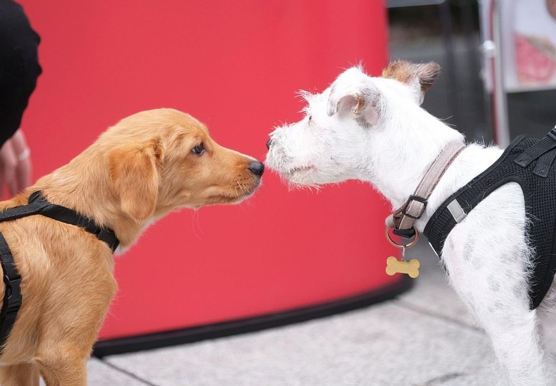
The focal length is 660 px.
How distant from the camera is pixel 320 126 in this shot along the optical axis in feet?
10.2

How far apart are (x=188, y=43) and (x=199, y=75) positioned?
0.22m

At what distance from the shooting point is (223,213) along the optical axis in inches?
178

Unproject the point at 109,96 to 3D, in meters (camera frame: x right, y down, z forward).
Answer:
(-1.08, -0.62, 4.22)

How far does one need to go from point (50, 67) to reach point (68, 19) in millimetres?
323

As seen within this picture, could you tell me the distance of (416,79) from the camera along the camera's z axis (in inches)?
125

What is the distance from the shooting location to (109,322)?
4.46m

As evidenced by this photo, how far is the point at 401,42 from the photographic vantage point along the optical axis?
9945mm

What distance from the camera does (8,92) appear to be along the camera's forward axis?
333 cm

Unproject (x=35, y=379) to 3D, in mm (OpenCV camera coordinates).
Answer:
(-1191, 918, 3227)

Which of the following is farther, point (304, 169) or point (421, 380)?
point (421, 380)

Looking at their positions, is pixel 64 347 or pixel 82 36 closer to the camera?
pixel 64 347

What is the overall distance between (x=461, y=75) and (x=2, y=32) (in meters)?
7.09

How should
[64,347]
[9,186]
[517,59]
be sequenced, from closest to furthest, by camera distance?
[64,347] < [9,186] < [517,59]

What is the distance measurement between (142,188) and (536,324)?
1805 millimetres

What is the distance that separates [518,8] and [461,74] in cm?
409

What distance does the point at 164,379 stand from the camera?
4047 mm

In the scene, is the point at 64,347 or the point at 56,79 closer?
the point at 64,347

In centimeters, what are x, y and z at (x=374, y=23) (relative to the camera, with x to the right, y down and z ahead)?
(72, -127, 491)

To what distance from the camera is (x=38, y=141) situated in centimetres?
420

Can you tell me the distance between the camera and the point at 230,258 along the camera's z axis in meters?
4.59

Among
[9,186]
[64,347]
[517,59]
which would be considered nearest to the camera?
[64,347]

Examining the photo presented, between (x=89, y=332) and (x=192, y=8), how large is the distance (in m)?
2.28
